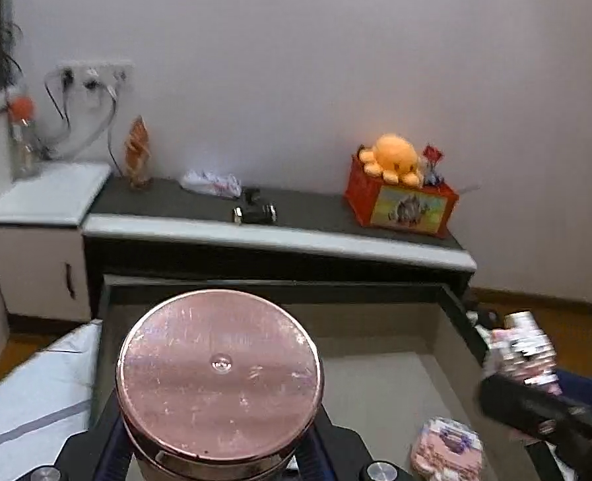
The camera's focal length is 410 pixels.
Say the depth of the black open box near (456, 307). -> The black open box near (456, 307) appears at a camera distance of 0.327 m.
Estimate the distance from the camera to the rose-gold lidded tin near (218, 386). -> The distance between the lens and the rose-gold lidded tin near (218, 386) is 0.078 m.
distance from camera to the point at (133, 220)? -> Seen from the camera, the point at (133, 220) lies at a depth of 1.033 m.
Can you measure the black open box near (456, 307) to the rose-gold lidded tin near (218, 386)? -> The rose-gold lidded tin near (218, 386) lies at a distance from the black open box near (456, 307) of about 0.294 m.
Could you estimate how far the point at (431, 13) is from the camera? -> The distance from the camera to the point at (431, 13) is 1.167 m.
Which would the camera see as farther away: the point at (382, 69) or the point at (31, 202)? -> Comparing the point at (382, 69) with the point at (31, 202), the object at greater depth is the point at (382, 69).
